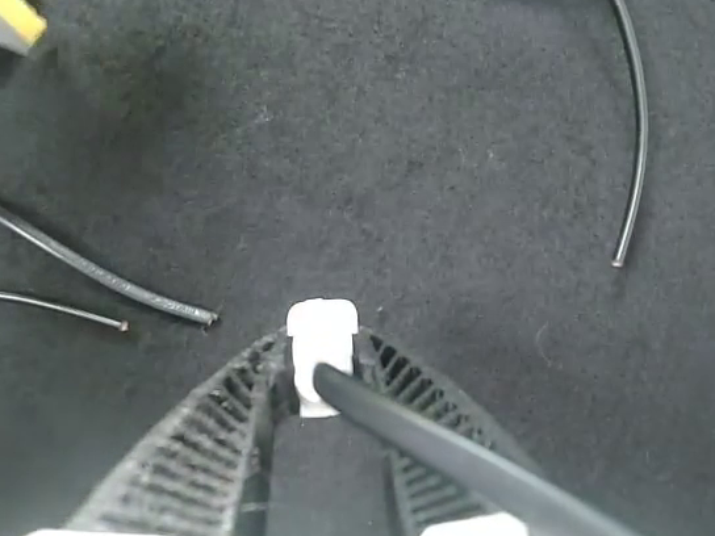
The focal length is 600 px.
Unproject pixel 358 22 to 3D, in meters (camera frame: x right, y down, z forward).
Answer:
(0.000, -0.085, 0.208)

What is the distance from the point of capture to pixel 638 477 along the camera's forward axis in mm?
178

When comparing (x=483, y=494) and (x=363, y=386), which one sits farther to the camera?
(x=363, y=386)

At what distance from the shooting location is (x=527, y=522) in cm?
7.8

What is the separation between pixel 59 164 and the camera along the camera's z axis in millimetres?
196

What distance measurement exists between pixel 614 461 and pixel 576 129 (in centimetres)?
10.7

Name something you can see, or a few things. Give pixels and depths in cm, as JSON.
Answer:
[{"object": "small white two-prong plug", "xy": [318, 359], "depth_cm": 12.5}]

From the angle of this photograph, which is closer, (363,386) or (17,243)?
(363,386)

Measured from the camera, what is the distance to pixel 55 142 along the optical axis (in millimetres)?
197

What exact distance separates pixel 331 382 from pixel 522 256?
0.101 meters

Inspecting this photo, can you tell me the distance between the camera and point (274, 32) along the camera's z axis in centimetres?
20.7

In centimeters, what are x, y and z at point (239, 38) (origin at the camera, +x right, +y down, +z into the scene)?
(-4.0, -7.8, 20.6)

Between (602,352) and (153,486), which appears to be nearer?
(153,486)

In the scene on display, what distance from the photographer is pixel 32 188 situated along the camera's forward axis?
0.636ft

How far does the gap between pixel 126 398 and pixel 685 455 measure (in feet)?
0.555

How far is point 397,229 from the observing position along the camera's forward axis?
0.192 meters

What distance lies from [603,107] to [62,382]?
0.195 m

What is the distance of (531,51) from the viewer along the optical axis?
0.207 metres
